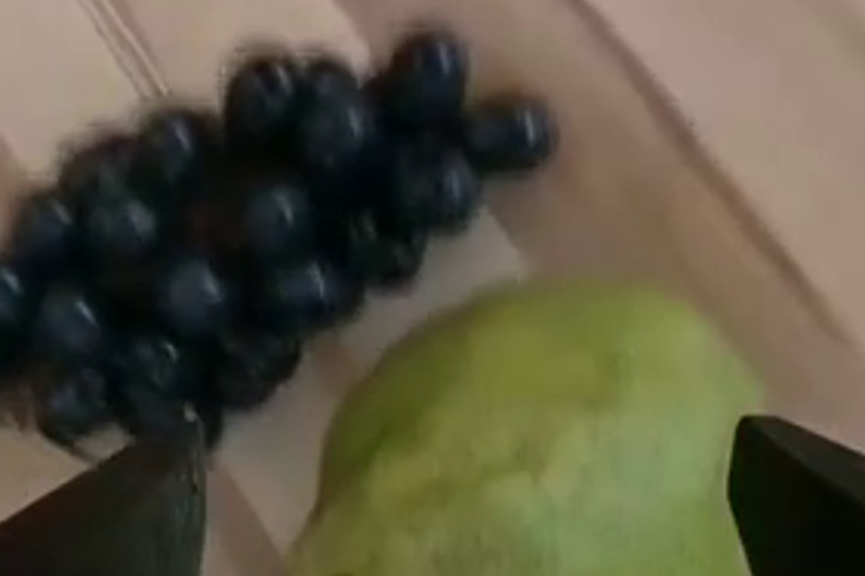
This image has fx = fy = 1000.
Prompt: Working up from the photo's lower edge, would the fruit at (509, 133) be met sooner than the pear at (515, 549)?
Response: no

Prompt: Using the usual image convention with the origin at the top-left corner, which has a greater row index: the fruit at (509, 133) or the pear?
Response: the pear

